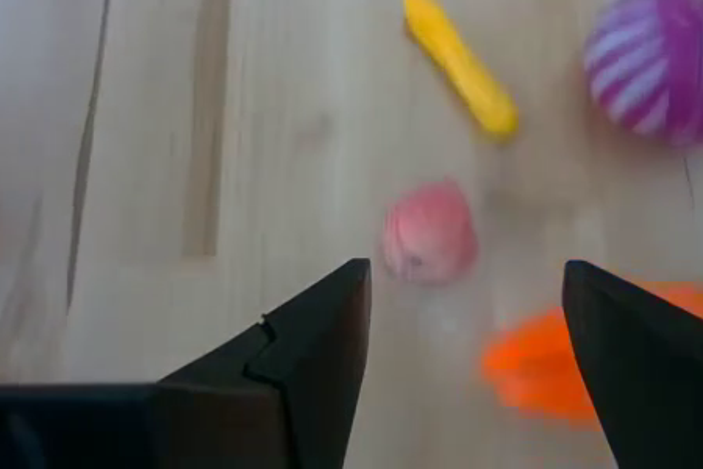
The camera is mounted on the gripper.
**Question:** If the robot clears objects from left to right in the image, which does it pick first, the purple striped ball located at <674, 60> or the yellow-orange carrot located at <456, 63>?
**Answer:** the yellow-orange carrot

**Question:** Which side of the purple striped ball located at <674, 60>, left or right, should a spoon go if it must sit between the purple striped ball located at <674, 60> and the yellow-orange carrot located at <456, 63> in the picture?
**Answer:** left

